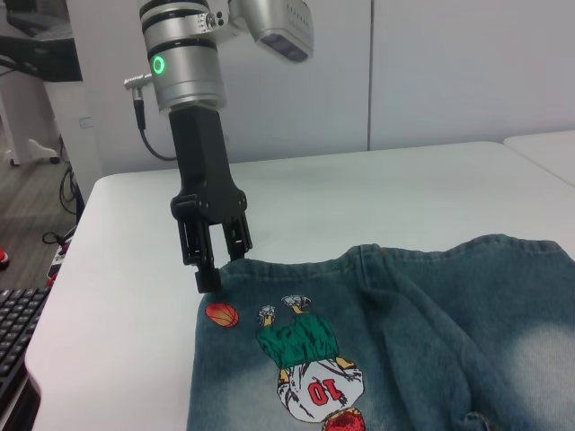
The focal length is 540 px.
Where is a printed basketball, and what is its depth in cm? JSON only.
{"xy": [223, 315], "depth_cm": 42.4}
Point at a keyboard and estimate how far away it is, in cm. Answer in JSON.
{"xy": [18, 323], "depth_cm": 69.8}
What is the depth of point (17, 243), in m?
1.823
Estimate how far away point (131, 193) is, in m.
0.681
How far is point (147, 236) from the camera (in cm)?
57.5
